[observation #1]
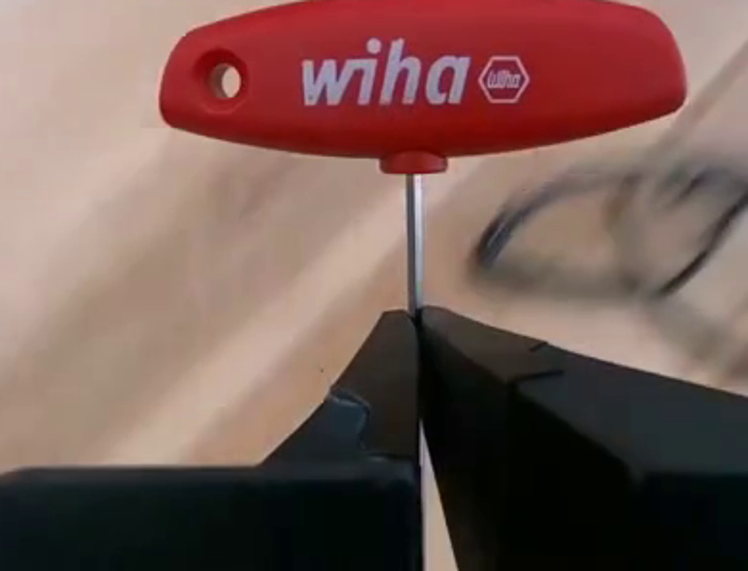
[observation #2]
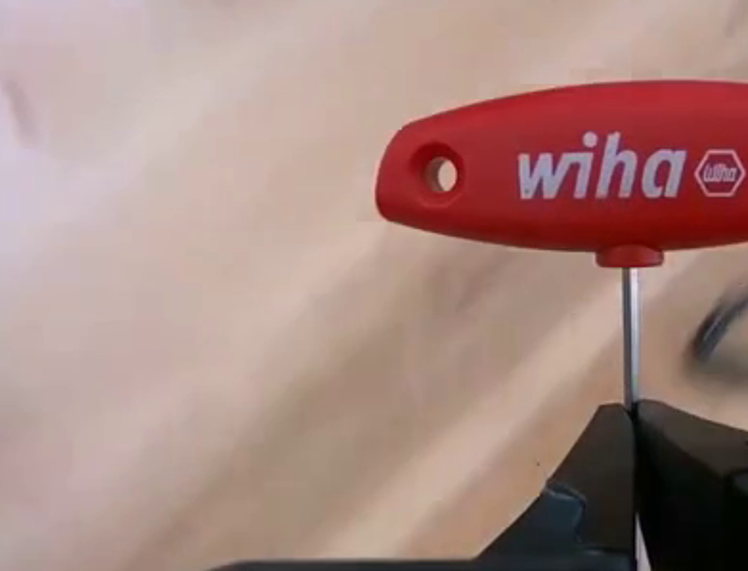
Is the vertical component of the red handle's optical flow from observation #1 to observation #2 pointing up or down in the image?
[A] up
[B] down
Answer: B
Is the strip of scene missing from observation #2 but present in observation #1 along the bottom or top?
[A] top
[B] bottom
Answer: B
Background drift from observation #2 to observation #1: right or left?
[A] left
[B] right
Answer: A
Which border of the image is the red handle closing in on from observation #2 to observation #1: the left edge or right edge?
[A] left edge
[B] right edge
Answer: A
